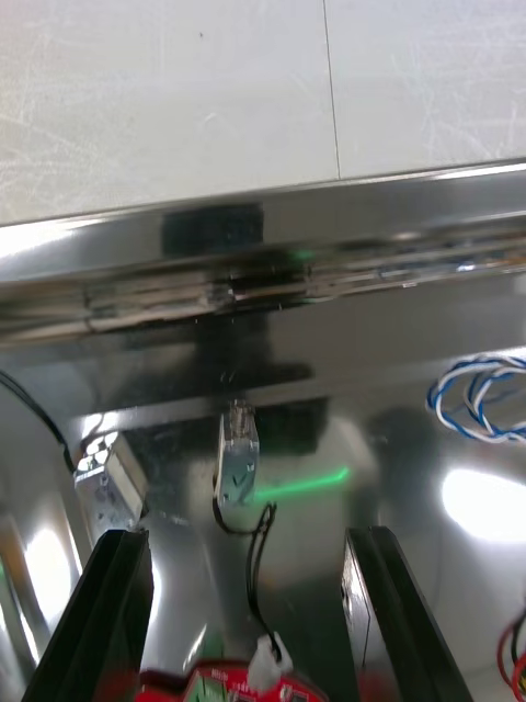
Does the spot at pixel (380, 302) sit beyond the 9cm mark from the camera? yes
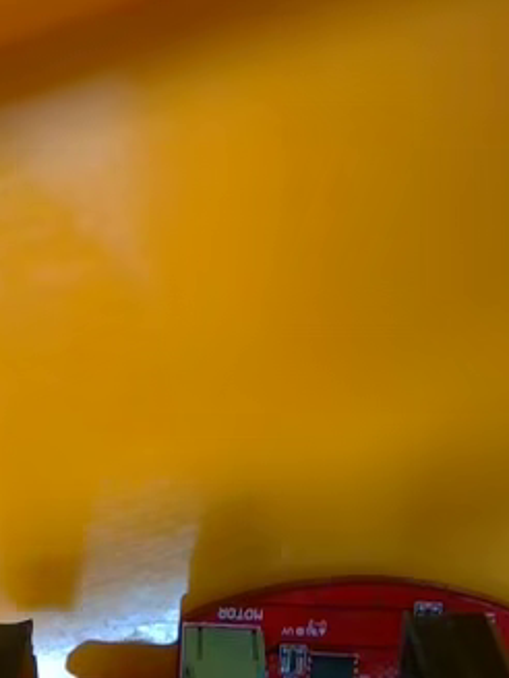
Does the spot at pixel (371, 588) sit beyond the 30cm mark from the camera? no
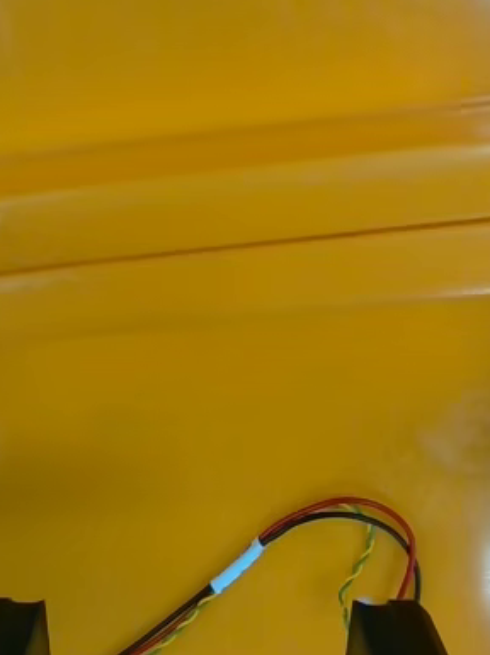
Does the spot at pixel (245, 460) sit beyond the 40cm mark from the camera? no
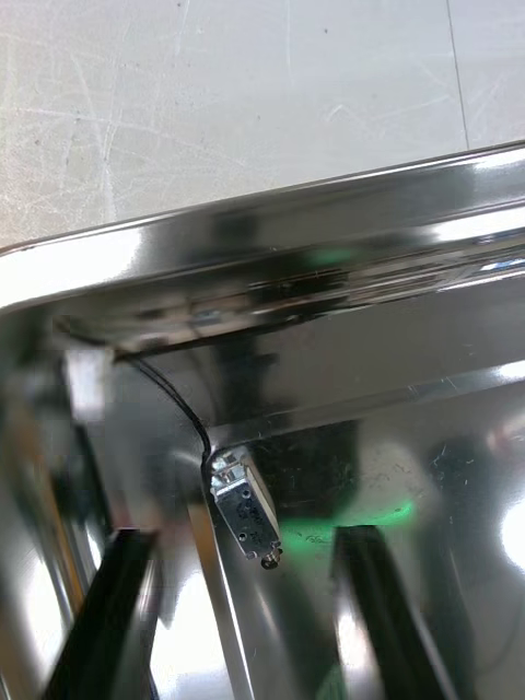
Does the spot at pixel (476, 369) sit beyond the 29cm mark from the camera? no
